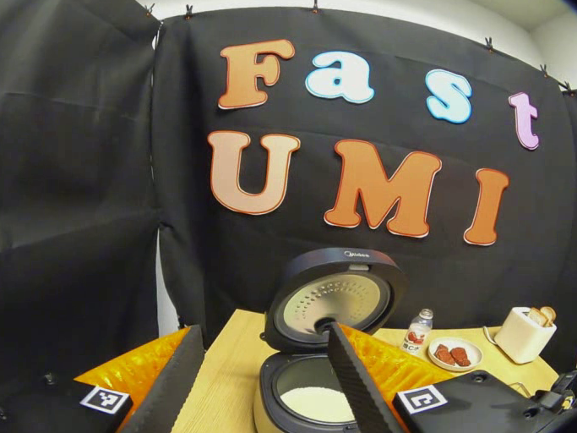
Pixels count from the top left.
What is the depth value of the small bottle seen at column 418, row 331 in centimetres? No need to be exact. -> Depth: 63 cm.
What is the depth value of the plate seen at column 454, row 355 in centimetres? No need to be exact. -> It's 63 cm away.
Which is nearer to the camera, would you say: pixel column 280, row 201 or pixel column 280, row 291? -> Pixel column 280, row 291 is closer.
